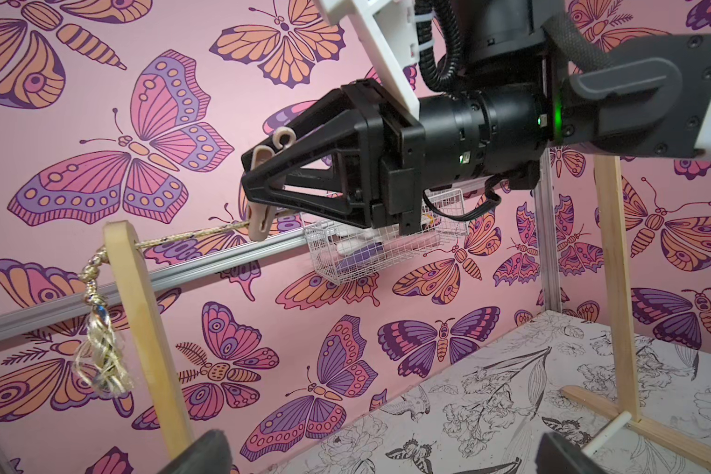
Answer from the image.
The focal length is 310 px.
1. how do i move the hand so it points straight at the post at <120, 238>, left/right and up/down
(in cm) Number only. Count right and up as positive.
-15, +2
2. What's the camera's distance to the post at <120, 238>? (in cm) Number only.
18
